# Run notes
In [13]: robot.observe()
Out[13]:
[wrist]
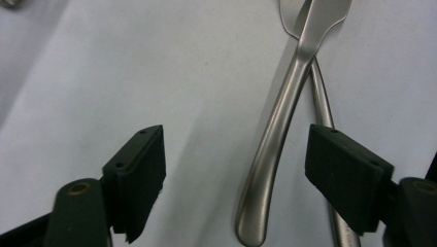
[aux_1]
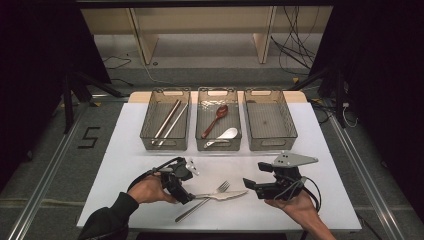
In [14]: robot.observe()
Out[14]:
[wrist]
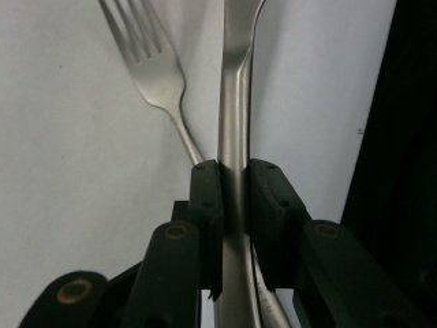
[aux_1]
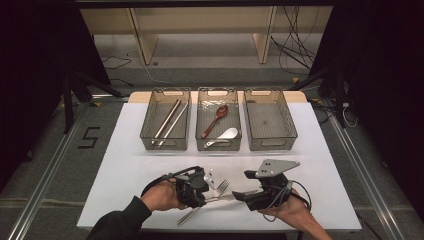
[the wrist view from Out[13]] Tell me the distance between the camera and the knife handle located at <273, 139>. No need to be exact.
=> ~5 inches
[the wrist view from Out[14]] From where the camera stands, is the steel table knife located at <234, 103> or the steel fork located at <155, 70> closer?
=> the steel table knife
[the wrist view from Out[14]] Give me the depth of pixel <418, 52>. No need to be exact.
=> ~8 inches
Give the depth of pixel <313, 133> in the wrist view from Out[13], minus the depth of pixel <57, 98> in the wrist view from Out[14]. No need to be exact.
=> -2 inches
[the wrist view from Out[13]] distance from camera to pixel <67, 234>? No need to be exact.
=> ~2 inches
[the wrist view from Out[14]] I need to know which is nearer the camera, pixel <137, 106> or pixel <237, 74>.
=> pixel <237, 74>
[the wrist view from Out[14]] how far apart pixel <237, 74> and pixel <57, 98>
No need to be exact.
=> ~4 inches
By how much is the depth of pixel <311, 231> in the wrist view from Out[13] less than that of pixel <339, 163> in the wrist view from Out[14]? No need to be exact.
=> 1 inch
